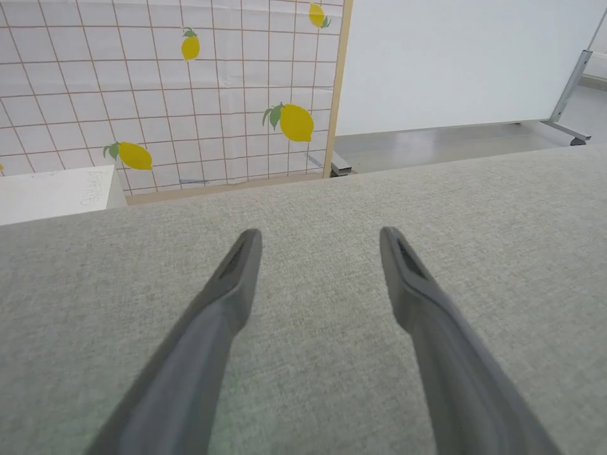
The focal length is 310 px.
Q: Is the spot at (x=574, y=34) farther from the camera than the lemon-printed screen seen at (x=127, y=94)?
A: Yes.
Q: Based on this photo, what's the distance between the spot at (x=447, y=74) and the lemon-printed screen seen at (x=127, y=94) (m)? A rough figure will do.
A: 0.92 m.
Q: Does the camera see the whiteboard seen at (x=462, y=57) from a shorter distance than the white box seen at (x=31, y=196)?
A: No.
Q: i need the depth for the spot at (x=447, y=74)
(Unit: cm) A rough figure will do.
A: 96 cm.
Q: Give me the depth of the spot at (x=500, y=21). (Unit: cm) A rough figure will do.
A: 90 cm.
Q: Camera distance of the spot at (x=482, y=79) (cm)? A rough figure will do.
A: 102 cm.
